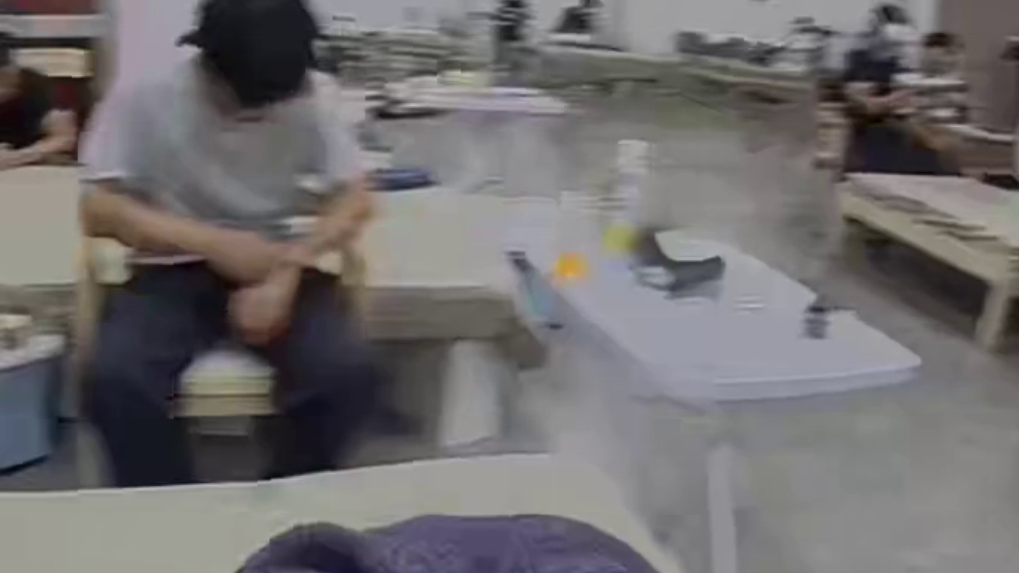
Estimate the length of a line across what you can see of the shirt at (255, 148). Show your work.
True span ≈ 52.2 cm
Edges: (94, 122), (361, 165)
Apparent span = √((361 - 94)² + (165 - 122)²) = 270 px
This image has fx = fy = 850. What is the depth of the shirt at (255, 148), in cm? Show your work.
Distance from the camera = focal length · true span / apparent span = 850 · 52.2 / 270 = 164.3 cm
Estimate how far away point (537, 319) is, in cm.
207.1
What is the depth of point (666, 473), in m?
2.271
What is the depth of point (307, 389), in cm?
144.7
